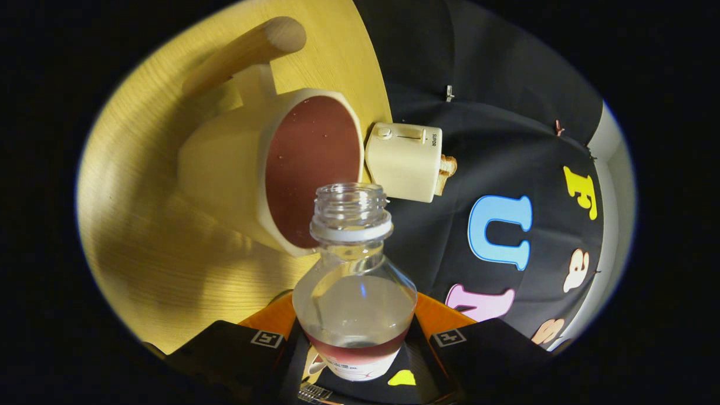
In this picture, how far from the camera is the toaster? Write "none" for anything that's not in the picture.
36.4cm
Estimate the distance that separates the surface at (x=483, y=260) and the surface at (x=289, y=80).
76.9cm
Can the camera see the bottle right now?
yes
